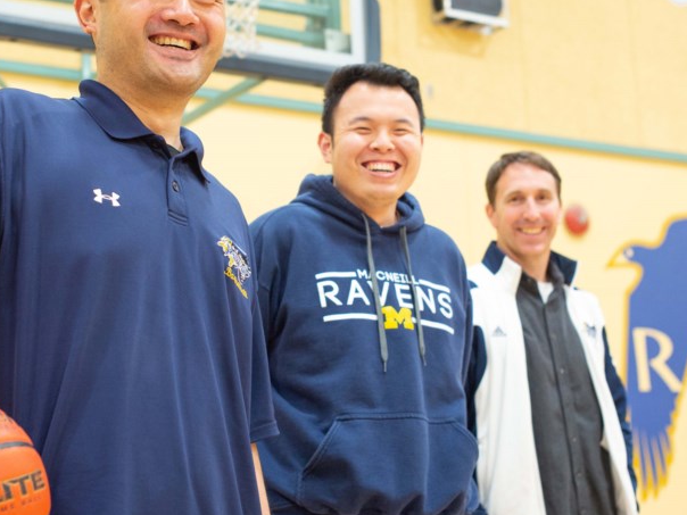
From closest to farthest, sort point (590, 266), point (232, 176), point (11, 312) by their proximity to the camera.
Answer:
point (11, 312) < point (232, 176) < point (590, 266)

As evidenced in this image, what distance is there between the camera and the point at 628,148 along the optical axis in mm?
6073

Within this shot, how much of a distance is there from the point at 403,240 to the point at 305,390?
1.53 feet

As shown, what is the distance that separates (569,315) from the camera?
9.57 ft

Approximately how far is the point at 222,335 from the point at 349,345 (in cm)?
64

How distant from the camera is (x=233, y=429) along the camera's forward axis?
58.9 inches

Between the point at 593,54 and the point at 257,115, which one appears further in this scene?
the point at 593,54

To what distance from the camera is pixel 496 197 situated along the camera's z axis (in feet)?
9.99

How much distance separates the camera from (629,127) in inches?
242

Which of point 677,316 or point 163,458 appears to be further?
point 677,316

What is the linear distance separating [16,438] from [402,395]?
1.04m

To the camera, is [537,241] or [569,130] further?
[569,130]

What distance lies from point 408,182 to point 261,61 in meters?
1.45

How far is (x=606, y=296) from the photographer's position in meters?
5.77

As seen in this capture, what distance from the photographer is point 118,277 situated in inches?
53.2

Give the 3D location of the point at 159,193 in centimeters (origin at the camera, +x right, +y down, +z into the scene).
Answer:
(-27, -9, 146)

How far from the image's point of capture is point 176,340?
140cm

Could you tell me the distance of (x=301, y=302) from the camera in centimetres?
212

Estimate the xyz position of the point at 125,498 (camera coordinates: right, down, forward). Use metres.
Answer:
(-0.28, 0.31, 1.30)

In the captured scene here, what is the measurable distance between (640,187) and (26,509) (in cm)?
540

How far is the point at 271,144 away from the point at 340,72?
100.0 inches

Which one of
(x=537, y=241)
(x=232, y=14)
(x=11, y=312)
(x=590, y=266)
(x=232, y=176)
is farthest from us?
(x=590, y=266)

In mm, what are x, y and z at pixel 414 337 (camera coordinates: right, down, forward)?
(153, 171, 2190)
